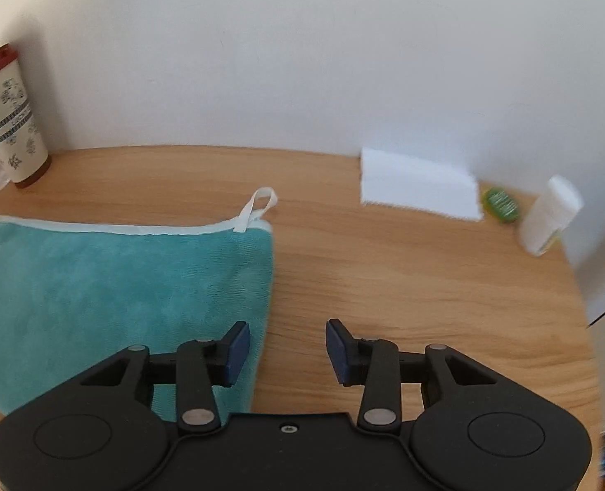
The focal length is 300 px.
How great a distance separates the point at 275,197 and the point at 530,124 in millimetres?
281

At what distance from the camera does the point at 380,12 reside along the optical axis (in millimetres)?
196

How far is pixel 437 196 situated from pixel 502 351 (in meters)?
0.165

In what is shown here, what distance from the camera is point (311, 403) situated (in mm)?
180

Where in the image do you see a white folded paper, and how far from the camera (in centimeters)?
[417,190], 29.7 centimeters

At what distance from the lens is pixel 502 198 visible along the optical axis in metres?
0.298

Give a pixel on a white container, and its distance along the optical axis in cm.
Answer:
(549, 215), 21.4 cm

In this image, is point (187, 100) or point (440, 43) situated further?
point (187, 100)

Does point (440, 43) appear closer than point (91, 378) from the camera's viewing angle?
No

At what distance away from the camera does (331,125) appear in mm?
293

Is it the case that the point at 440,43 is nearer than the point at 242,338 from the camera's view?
No

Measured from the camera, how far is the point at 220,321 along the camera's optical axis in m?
0.206

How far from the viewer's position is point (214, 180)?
11.64 inches

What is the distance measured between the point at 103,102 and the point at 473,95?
1.293 feet

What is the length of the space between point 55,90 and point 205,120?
21.6 cm

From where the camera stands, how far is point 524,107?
9.02 inches

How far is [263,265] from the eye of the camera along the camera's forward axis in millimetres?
228

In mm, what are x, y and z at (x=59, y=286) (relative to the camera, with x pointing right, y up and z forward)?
(-212, -34, 208)

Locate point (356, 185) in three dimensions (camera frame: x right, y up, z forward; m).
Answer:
(0.053, 0.059, 0.300)
